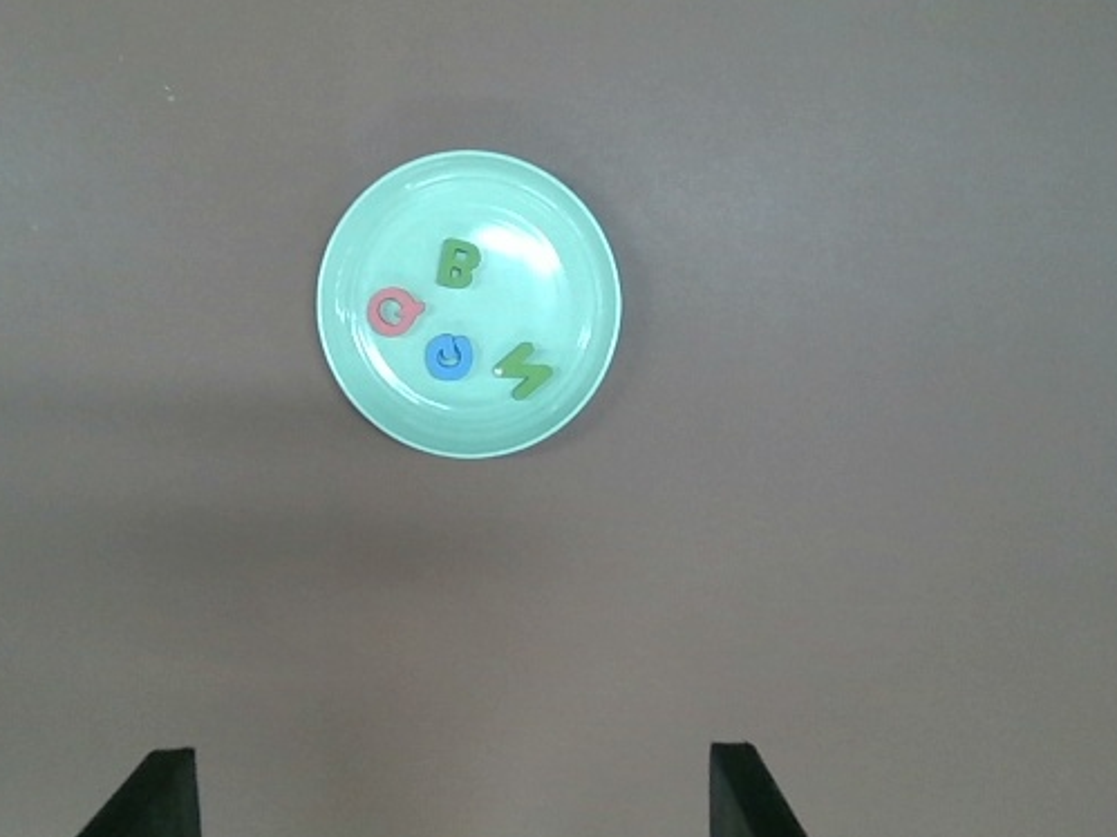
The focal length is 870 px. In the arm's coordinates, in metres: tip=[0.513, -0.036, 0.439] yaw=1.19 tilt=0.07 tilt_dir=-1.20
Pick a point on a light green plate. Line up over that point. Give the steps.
Light green plate: at (468, 289)
Going straight down, the gripper lands at: (521, 430)
Error right in the image: about -0.034 m
Error up in the image: about 0.093 m
Image right, in the arm's axes = (cos(yaw), sin(yaw)) = (cos(1.19), sin(1.19)) = (0.372, 0.928)
Image up, in the arm's axes = (-sin(yaw), cos(yaw)) = (-0.928, 0.372)
Move = error right * image right + error up * image up = -0.034 * (0.372, 0.928) + 0.093 * (-0.928, 0.372) = (-0.099, 0.003) m
New position = tip + move = (0.513, -0.036) + (-0.099, 0.003) = (0.414, -0.033) m
Distance to move = sqrt((-0.099)^2 + 0.003^2) = 0.099 m
Lined up to begin with (within 0.02 m)? 0.099 >= 0.02, so no
